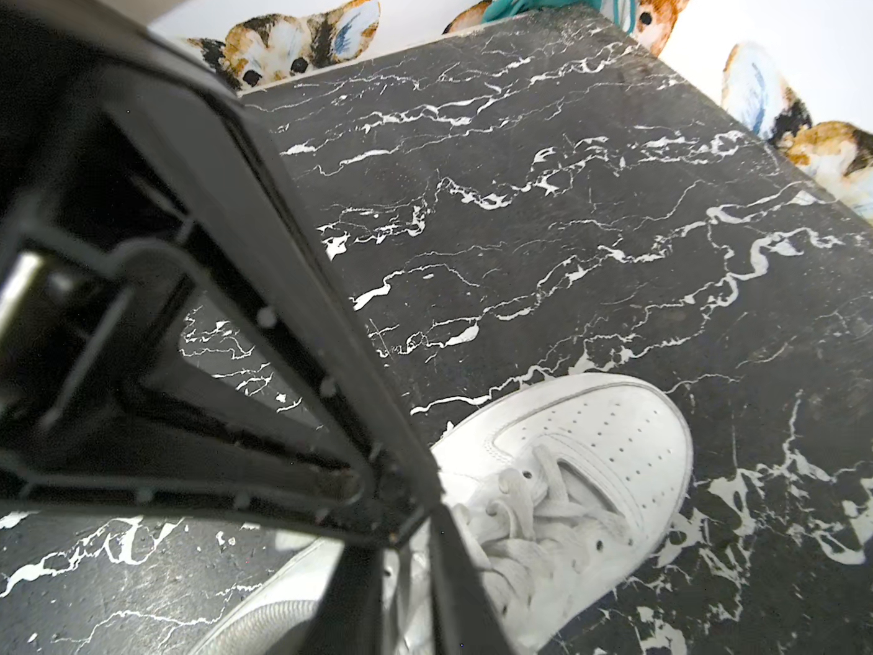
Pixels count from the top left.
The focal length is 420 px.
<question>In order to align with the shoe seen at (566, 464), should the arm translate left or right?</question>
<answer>right</answer>
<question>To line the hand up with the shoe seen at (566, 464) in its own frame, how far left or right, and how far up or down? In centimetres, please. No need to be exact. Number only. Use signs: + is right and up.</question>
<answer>[7, -6]</answer>
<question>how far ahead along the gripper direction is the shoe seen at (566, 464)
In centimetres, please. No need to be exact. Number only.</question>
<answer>7</answer>
